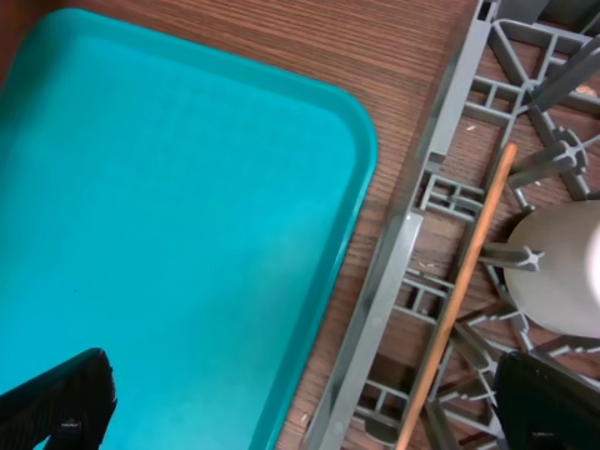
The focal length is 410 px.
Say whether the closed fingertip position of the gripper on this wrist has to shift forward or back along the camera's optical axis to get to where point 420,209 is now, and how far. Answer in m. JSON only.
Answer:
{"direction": "forward", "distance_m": 0.090}

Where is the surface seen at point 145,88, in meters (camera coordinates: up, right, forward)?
(0.108, -0.122, 0.320)

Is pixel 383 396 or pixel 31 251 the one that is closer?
pixel 383 396

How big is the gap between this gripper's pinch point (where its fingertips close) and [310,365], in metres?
0.204

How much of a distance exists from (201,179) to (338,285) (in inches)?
5.08

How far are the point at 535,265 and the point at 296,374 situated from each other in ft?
0.543

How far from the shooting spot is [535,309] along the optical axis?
0.215 m

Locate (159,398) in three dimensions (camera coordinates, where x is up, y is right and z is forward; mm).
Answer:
(-129, -105, 303)

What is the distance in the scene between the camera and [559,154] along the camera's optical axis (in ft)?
0.612

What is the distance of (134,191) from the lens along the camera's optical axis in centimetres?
31.6

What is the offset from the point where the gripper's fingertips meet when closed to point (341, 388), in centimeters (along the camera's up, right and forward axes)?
(-4.1, 1.9, 9.2)

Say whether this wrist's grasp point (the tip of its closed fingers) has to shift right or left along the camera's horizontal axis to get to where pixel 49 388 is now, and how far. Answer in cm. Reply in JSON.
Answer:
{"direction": "left", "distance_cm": 4.6}

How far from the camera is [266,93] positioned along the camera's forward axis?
30.3 centimetres

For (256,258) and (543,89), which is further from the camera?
(256,258)

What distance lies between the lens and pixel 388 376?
27.9cm

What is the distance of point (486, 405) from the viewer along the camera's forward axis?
0.862 ft

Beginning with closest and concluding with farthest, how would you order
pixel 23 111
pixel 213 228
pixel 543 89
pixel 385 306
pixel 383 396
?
pixel 385 306 < pixel 543 89 < pixel 383 396 < pixel 213 228 < pixel 23 111

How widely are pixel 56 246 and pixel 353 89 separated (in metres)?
0.262

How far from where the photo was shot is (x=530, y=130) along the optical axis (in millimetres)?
270

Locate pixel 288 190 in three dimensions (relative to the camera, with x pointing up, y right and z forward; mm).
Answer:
(25, -8, 296)

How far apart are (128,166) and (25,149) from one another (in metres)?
0.095

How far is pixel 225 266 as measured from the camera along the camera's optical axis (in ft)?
0.986

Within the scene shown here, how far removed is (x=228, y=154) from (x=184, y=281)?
101 millimetres

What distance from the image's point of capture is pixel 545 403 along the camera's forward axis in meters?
0.076

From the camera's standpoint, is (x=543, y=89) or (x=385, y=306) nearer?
(x=385, y=306)

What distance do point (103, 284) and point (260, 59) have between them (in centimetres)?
21.2

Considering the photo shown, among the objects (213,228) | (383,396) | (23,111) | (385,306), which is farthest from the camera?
(23,111)
